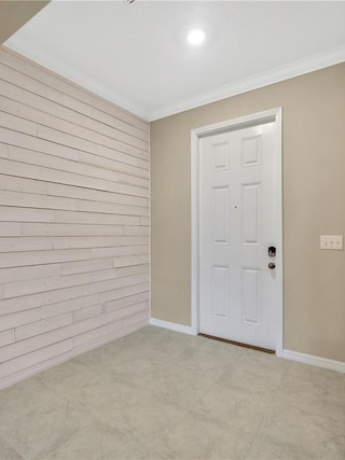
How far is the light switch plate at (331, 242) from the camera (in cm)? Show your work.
Edges: (319, 243), (343, 243)
Physical size ≈ 20.3 cm
Size in the image = 343 - 319 = 24 px
Focal length ≈ 280 px
Distance from the camera = focal length · physical size / size in the image = 280 · 20.3 / 24 = 236.8 cm
